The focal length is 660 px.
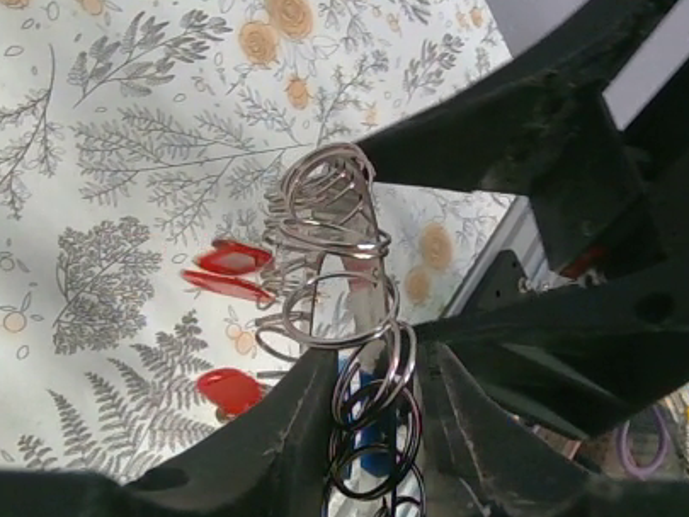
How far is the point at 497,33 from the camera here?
63.0 cm

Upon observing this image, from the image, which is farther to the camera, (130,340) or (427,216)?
(427,216)

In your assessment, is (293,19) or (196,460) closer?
(196,460)

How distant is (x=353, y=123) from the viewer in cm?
47.0

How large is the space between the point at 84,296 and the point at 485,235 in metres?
0.351

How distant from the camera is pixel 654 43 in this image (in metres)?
0.608

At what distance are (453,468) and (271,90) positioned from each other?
37.2cm

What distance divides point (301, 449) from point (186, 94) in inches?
12.82

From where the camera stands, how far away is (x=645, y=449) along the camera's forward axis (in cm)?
75.1

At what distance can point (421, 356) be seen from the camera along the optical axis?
13.3 cm

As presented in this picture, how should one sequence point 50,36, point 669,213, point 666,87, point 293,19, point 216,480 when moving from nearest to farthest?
point 216,480 → point 669,213 → point 666,87 → point 50,36 → point 293,19

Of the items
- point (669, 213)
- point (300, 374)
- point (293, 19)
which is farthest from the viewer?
point (293, 19)

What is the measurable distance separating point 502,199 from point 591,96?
0.385 meters

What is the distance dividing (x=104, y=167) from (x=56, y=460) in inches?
5.55

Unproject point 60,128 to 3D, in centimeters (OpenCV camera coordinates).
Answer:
(-13.5, -6.2, 32.5)

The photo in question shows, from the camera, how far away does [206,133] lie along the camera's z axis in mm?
383

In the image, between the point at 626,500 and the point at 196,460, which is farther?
the point at 196,460

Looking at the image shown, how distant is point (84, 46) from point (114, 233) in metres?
0.095

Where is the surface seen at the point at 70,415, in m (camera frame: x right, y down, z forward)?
(-0.126, 0.073, 0.310)

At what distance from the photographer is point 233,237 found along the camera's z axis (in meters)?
0.387

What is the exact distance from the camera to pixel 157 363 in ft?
1.125

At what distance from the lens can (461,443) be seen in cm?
8.6

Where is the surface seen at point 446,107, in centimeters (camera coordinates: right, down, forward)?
(3.4, -4.9, 21.7)
